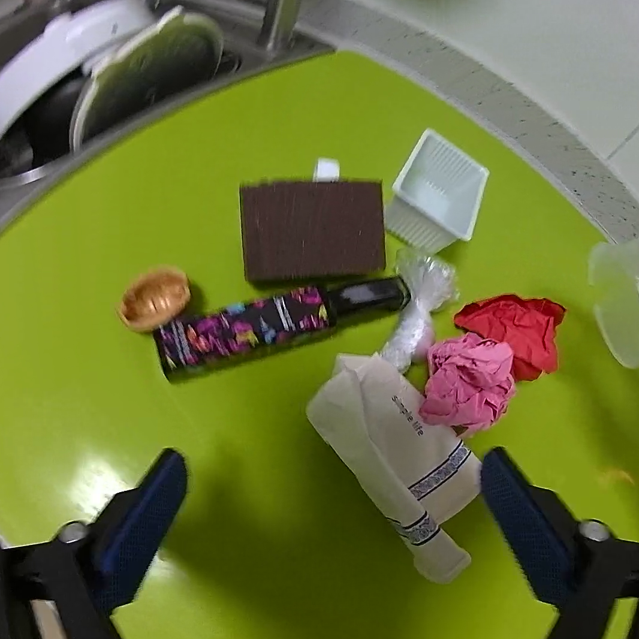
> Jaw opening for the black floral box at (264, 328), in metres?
approximately 0.023 metres
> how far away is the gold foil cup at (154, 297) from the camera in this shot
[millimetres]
approximately 161 millimetres
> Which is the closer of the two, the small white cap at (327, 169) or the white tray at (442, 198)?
the small white cap
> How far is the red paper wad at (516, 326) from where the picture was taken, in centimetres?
approximately 17.9 centimetres
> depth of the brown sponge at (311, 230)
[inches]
approximately 6.6 inches
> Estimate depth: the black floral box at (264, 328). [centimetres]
approximately 15.7 centimetres
